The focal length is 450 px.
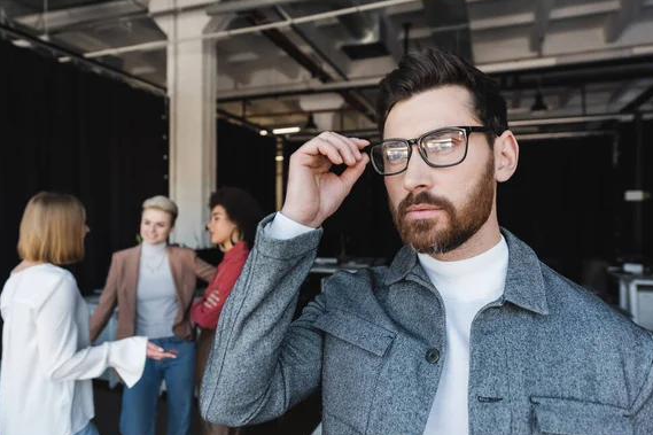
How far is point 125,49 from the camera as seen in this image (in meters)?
5.40

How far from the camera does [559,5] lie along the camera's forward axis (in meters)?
5.83

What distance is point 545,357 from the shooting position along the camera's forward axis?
820 millimetres

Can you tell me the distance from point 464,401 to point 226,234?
2056 millimetres

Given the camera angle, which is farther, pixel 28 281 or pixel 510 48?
pixel 510 48

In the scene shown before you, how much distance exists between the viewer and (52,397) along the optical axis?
1720mm

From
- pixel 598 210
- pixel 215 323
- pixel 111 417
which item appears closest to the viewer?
pixel 215 323

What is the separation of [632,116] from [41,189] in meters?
10.0

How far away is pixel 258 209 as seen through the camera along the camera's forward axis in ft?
9.16

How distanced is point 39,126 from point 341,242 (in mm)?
5319

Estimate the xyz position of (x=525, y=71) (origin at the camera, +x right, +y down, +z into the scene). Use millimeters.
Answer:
(2822, -2072, 6403)

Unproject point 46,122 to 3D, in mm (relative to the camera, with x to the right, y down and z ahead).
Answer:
(-2715, -923, 4332)

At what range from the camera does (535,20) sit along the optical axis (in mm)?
5765

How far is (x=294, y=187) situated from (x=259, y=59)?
749 cm

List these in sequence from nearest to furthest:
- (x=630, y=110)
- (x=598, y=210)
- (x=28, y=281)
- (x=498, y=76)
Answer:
(x=28, y=281)
(x=498, y=76)
(x=630, y=110)
(x=598, y=210)

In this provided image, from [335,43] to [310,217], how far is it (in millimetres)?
6638

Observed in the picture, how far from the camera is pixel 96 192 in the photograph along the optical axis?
486 cm

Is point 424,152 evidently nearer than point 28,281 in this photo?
Yes

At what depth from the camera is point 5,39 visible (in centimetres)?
401

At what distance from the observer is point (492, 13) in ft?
19.7

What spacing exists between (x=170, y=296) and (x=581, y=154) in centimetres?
996

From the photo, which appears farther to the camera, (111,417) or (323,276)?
(323,276)

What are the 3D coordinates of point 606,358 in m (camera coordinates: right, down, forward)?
(0.50, 0.25, 0.80)
